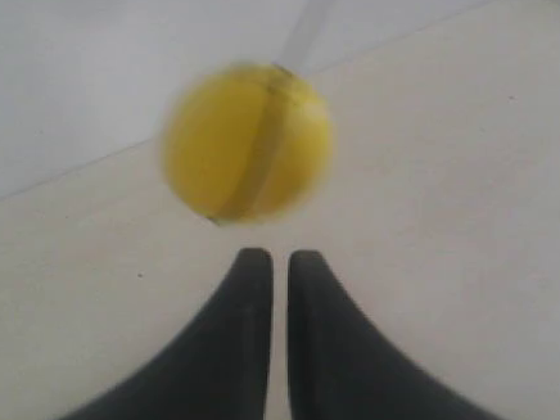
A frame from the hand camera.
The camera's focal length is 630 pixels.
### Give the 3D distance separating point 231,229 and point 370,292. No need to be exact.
11 cm

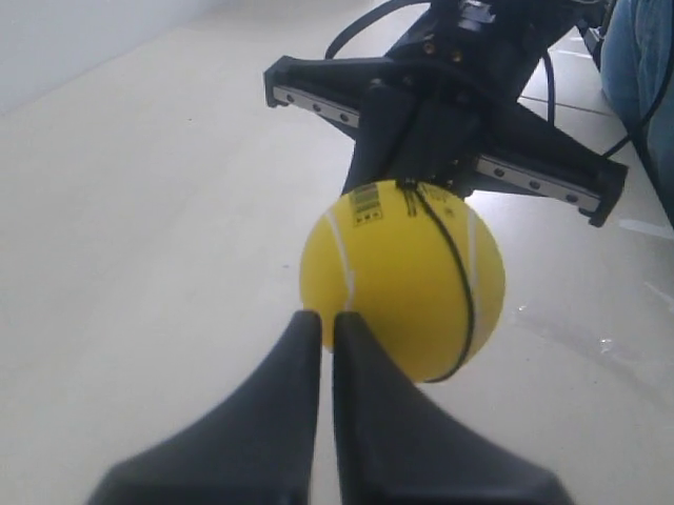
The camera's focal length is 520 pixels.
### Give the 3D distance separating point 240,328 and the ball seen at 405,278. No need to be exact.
24 cm

